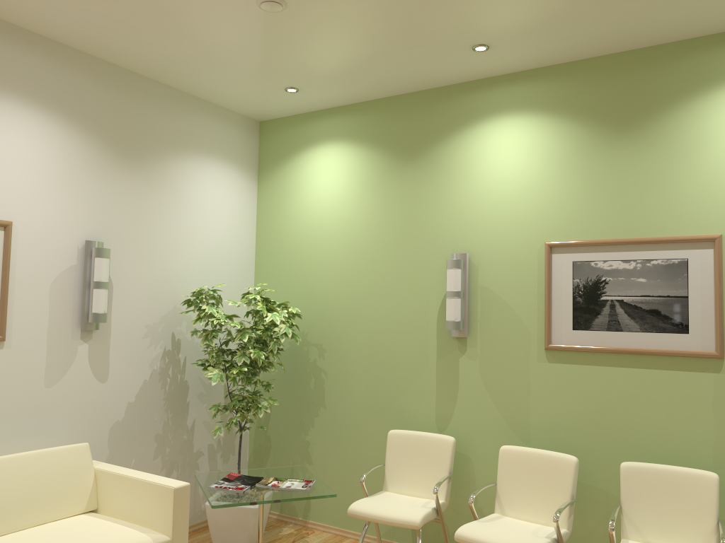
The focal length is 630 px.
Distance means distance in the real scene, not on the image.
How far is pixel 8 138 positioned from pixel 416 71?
102 inches

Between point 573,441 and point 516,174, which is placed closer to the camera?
point 573,441

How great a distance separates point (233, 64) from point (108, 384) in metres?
2.31

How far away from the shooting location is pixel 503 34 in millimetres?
3701

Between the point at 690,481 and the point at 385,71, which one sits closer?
the point at 690,481

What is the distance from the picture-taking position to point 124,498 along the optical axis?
355 centimetres

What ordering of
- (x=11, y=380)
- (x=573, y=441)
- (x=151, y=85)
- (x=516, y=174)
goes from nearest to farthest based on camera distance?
(x=11, y=380) → (x=573, y=441) → (x=516, y=174) → (x=151, y=85)

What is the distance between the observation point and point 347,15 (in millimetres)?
3515

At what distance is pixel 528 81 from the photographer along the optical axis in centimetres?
422

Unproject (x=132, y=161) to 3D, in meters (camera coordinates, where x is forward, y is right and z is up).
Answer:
(4.39, -1.61, 0.77)

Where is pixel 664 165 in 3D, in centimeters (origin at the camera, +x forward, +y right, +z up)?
(373, 179, 63)

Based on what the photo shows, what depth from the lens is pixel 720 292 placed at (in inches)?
138

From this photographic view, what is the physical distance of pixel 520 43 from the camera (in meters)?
3.82

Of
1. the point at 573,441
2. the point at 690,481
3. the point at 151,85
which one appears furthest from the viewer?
the point at 151,85

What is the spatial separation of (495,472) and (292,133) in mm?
3119

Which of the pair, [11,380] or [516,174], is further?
[516,174]

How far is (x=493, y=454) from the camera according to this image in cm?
417

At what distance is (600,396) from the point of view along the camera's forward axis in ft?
12.6

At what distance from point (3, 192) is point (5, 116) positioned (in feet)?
1.47

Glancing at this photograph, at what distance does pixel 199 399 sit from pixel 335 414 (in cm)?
106

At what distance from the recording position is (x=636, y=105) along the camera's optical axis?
3.84 meters

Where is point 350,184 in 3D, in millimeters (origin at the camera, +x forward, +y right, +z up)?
(4948, -98, 684)

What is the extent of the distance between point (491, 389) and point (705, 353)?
1303mm
